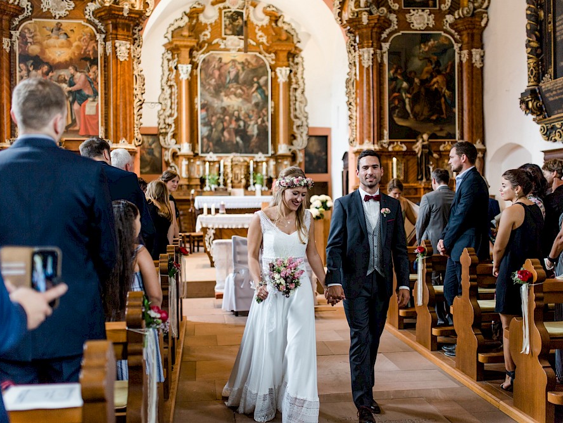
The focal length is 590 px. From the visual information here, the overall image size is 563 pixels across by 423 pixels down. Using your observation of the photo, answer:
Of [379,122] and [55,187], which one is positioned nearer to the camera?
[55,187]

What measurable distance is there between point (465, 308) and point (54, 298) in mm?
4559

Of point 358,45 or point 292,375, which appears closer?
point 292,375

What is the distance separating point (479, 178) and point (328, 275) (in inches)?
85.0

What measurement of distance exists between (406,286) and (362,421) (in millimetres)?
1007

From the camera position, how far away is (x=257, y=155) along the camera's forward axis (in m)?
18.2

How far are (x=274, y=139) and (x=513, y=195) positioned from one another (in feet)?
45.9

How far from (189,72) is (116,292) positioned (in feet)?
50.0

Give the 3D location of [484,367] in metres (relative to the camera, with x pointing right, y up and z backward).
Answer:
(1.95, -1.49, -5.65)

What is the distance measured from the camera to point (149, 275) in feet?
11.8

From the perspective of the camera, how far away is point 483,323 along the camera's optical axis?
6285 mm

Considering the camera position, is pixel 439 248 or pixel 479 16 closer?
pixel 439 248

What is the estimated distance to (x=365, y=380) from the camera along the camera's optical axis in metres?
4.26

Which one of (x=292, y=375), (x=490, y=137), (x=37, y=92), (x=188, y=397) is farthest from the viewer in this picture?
(x=490, y=137)

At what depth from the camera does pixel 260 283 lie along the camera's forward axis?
433cm

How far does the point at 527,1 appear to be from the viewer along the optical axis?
1018cm

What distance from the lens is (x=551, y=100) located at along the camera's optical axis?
987 centimetres

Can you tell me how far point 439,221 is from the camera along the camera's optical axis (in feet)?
22.3

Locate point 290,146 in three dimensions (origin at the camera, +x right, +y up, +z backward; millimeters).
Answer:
(298, 2046, -18529)

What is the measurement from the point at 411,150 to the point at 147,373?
35.3ft

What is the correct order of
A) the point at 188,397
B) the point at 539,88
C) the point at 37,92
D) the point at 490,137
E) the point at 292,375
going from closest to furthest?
the point at 37,92 → the point at 292,375 → the point at 188,397 → the point at 539,88 → the point at 490,137

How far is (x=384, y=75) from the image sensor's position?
12.9 meters

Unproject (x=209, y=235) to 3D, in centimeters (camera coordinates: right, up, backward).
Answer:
(-141, -47, -1158)
